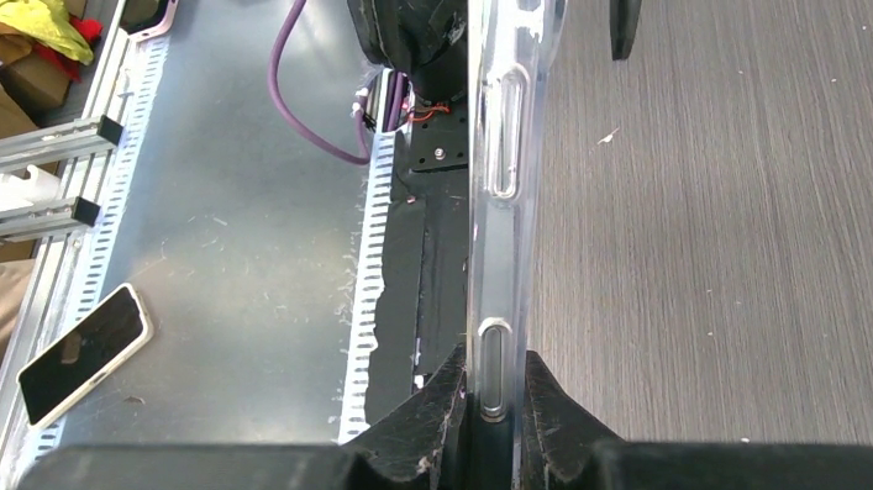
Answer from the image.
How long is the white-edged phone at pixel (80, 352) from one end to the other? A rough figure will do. about 17 centimetres
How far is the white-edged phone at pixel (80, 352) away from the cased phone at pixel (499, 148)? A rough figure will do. about 67 centimetres
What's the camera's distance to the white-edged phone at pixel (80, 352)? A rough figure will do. about 57 centimetres
